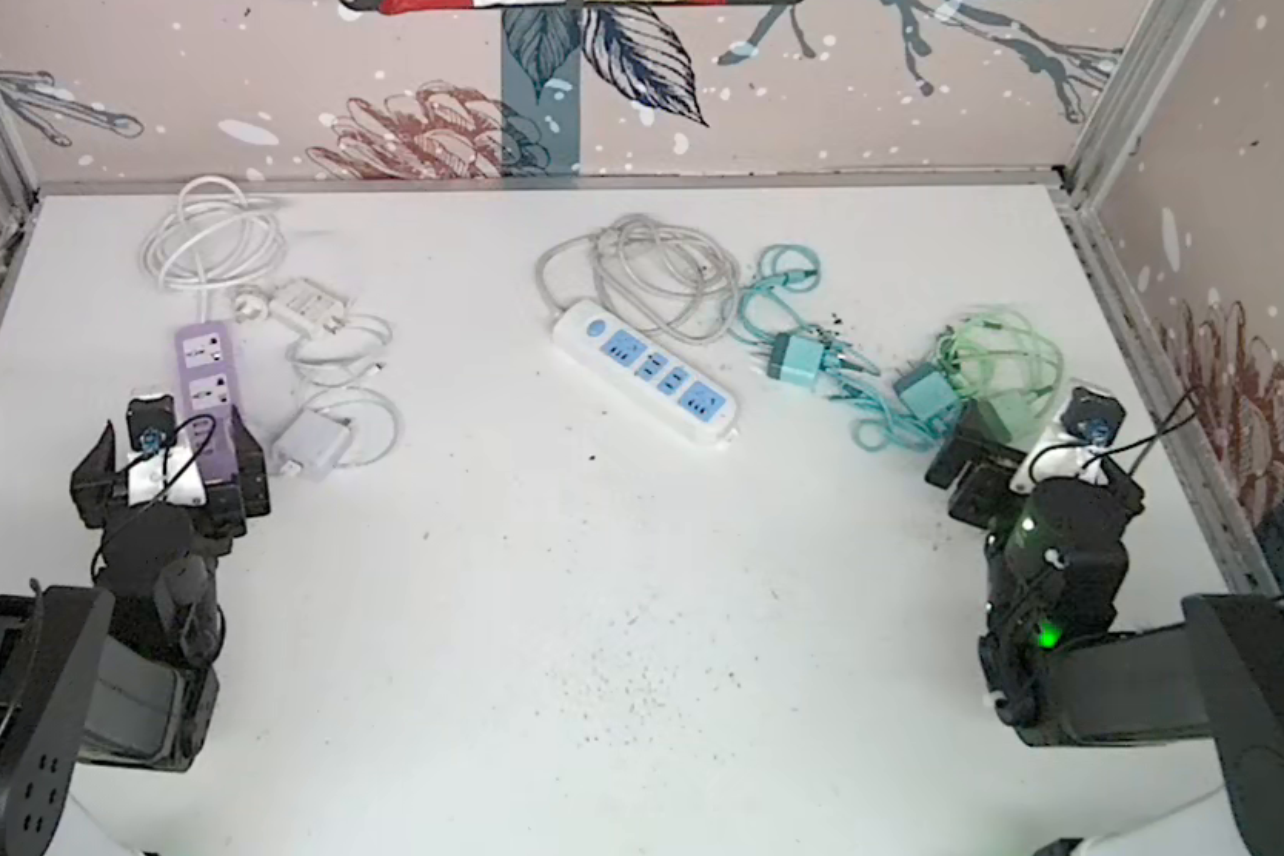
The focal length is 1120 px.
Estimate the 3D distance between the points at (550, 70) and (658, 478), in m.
0.452
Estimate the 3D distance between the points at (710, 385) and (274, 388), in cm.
41.4
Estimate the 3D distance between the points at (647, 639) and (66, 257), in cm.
71.7
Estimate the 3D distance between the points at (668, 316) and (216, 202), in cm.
50.5
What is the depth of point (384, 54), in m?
1.181
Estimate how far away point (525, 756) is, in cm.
85.1
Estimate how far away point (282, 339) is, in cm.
111.1
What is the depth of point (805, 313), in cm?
113.3
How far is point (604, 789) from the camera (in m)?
0.836
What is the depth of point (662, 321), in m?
1.121
